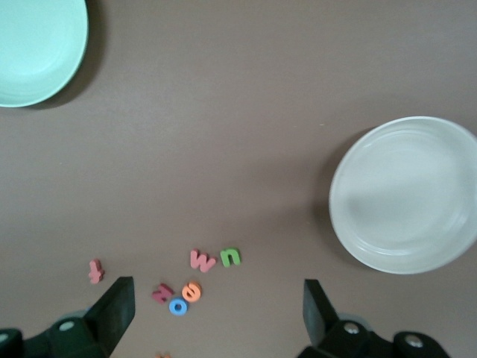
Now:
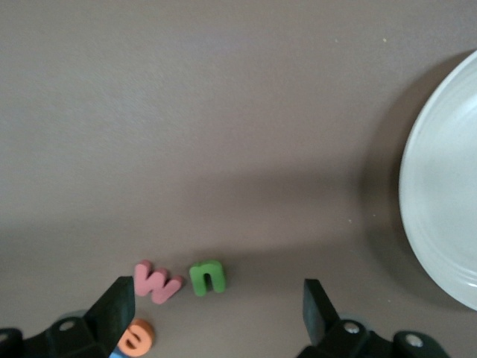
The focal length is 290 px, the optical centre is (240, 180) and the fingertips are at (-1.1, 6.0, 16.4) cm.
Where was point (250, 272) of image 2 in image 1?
[253, 253]
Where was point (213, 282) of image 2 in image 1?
[233, 259]
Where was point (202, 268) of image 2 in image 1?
[227, 251]
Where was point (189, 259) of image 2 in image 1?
[219, 246]
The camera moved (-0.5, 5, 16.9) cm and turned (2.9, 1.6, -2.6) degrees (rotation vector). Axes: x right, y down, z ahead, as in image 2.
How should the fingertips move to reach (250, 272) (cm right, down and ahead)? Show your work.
In image 1: (253, 253)
Lens distortion: small
Without the rotation = (253, 253) rotated by (-2.9, -1.6, 2.6) degrees = (241, 269)
Disparity in x = 241 - 250 = -9 px, too small to triangulate
Depth by eye ~ 22.1 cm
Right of the camera = (x - centre x) * depth / focal length = (250 - 240) * 22.1 / 290 = 0.8 cm
Down from the camera = (y - centre y) * depth / focal length = (272 - 180) * 22.1 / 290 = 7.0 cm
From the fingertips = (right, down, depth) - fingertips = (0.8, 7.0, 22.1) - (-1.1, 6.0, 16.4) = (1.9, 1.0, 5.7) cm
Between the fingers? no
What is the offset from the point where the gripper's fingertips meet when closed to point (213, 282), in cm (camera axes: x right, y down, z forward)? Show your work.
In image 1: (233, 259)
Lens distortion: small
Without the rotation = (233, 259) rotated by (-2.9, -1.6, 2.6) degrees = (221, 275)
Disparity in x = 221 - 213 = 8 px, too small to triangulate
Depth by eye ~ 21.5 cm
Right of the camera = (x - centre x) * depth / focal length = (213 - 240) * 21.5 / 290 = -2.0 cm
Down from the camera = (y - centre y) * depth / focal length = (282 - 180) * 21.5 / 290 = 7.6 cm
From the fingertips = (right, down, depth) - fingertips = (-2.0, 7.6, 21.5) - (-1.1, 6.0, 16.4) = (-0.9, 1.6, 5.1) cm
Between the fingers? no
